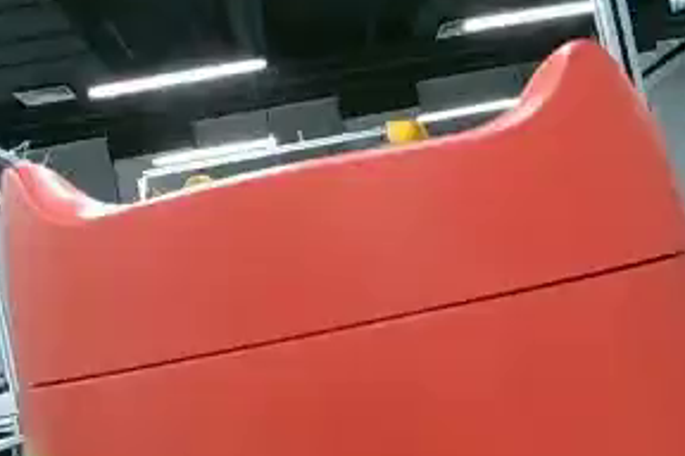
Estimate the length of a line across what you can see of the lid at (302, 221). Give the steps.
Physical size ≈ 13.9 cm
Opposite edges: (10, 287), (660, 142)
Size in the image = sqrt((660 - 10)^2 + (287 - 142)^2) = 666 px
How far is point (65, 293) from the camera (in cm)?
17.6
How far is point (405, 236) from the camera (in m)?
0.159
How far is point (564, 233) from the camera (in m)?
0.169
